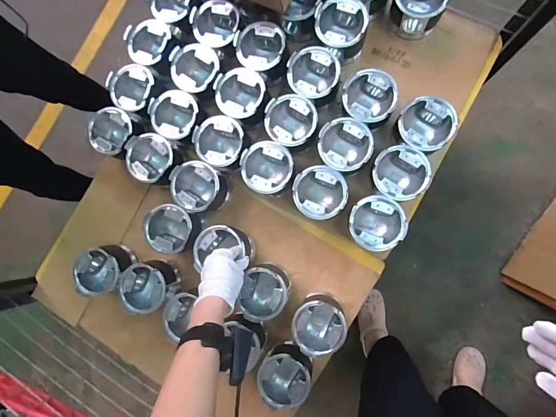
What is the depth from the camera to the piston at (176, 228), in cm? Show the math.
Opposite edges: (142, 227), (202, 227)
True size across the line of sight ~ 12.1 cm
Size in pixels = 202 - 142 = 60 px
Focal length ~ 350 px
Distance from the camera = focal length * true size / size in pixels = 350 * 12.1 / 60 = 70.6 cm
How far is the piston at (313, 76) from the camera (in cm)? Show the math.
Opposite edges: (318, 46), (318, 107)
True size across the line of sight ~ 12.0 cm
Size in pixels = 107 - 46 = 61 px
Distance from the camera = focal length * true size / size in pixels = 350 * 12.0 / 61 = 68.9 cm
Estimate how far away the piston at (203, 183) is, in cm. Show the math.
Opposite edges: (169, 187), (228, 187)
True size across the line of sight ~ 12.0 cm
Size in pixels = 228 - 169 = 59 px
Distance from the camera = focal length * true size / size in pixels = 350 * 12.0 / 59 = 71.2 cm
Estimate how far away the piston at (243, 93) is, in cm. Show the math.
Opposite edges: (240, 67), (240, 119)
True size across the line of sight ~ 10.6 cm
Size in pixels = 119 - 67 = 52 px
Distance from the camera = focal length * true size / size in pixels = 350 * 10.6 / 52 = 71.3 cm
